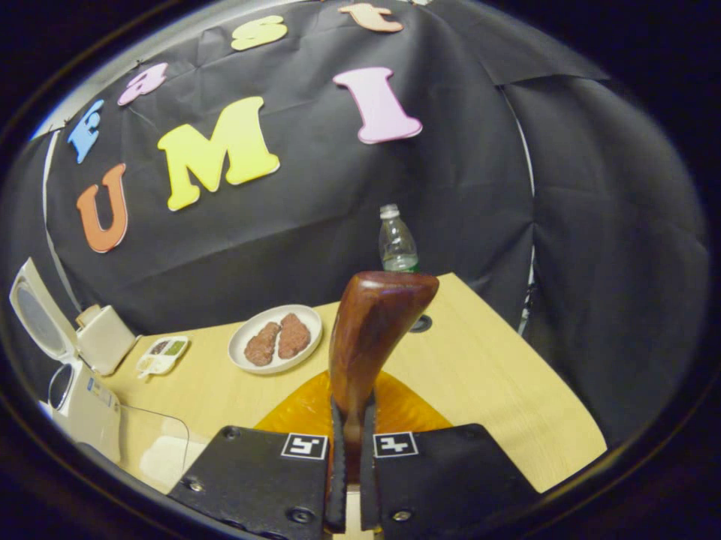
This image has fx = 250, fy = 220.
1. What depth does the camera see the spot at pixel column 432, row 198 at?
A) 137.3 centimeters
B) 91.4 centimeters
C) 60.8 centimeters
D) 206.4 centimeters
C
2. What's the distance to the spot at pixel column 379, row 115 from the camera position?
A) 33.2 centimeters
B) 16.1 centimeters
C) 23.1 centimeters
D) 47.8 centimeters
D
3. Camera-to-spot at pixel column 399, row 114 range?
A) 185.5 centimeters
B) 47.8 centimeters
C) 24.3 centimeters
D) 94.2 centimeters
B
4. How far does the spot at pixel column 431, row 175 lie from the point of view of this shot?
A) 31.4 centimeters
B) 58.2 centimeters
B
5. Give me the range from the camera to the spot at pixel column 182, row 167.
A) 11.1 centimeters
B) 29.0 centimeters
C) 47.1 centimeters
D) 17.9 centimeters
C
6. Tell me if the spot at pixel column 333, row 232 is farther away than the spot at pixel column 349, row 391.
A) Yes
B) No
A
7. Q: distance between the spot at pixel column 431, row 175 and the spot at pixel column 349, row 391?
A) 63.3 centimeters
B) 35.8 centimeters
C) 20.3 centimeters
A
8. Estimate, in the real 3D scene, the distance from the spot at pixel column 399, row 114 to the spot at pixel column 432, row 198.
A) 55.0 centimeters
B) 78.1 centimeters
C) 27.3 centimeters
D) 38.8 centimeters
C
